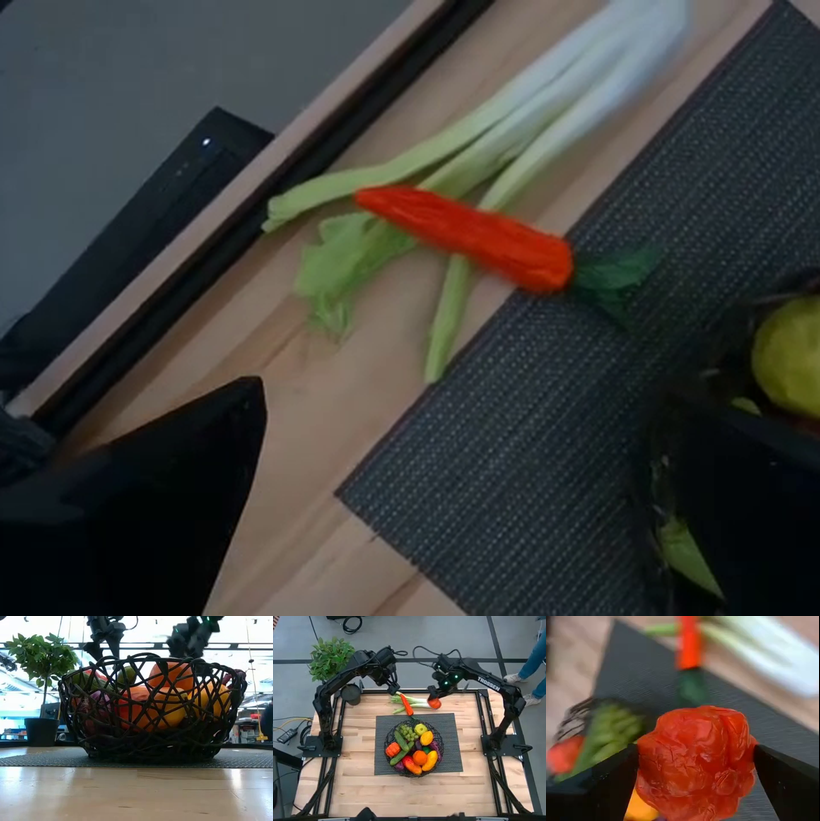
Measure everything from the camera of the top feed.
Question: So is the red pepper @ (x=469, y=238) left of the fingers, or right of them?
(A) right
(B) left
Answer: (A) right

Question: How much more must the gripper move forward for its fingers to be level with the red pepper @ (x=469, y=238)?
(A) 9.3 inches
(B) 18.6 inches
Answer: (A) 9.3 inches

